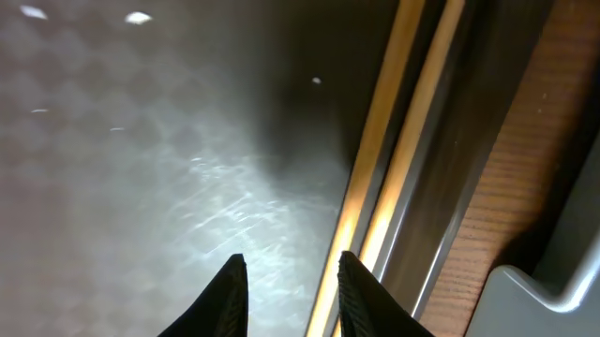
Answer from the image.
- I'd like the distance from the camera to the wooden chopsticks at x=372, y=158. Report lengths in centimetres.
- 12 centimetres.
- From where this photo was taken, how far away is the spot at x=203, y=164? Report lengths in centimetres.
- Roughly 12 centimetres from the viewpoint.
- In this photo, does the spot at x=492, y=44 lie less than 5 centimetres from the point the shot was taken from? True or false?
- False
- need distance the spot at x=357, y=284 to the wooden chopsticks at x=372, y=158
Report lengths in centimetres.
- My estimate is 6 centimetres.
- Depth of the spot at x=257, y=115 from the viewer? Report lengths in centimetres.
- Around 11 centimetres.
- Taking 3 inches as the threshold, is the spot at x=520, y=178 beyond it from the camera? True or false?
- True
